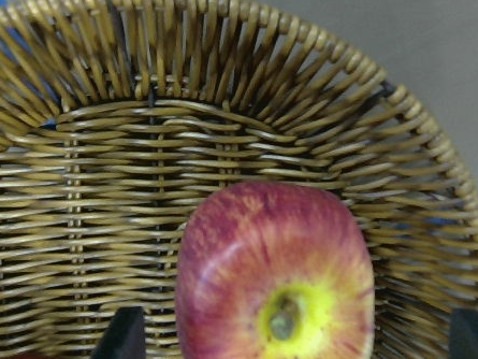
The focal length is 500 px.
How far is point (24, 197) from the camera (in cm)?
20.5
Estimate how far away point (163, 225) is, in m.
0.214
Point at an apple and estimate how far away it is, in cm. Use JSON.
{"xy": [274, 289], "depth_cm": 14.7}
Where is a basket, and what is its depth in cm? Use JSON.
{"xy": [71, 120], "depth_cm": 19.9}
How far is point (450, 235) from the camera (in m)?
0.198
